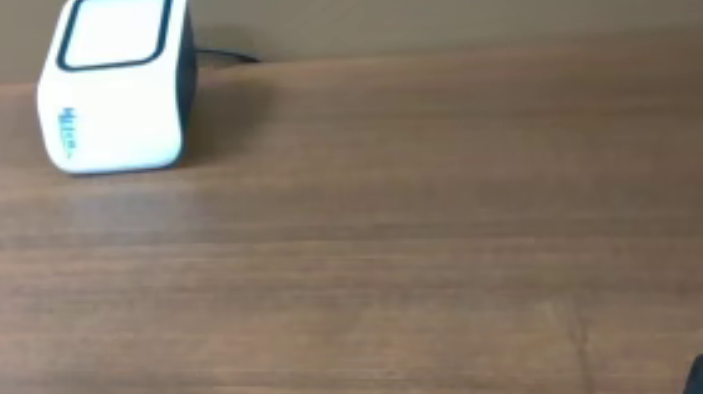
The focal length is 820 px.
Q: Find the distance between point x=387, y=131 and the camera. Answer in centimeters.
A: 52.3
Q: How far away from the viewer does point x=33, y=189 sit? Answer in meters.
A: 0.503
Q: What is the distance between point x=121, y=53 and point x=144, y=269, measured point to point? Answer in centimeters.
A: 15.3
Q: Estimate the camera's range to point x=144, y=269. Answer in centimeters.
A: 42.6
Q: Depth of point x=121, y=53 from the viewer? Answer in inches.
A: 19.7
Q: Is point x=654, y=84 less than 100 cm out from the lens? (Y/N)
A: Y
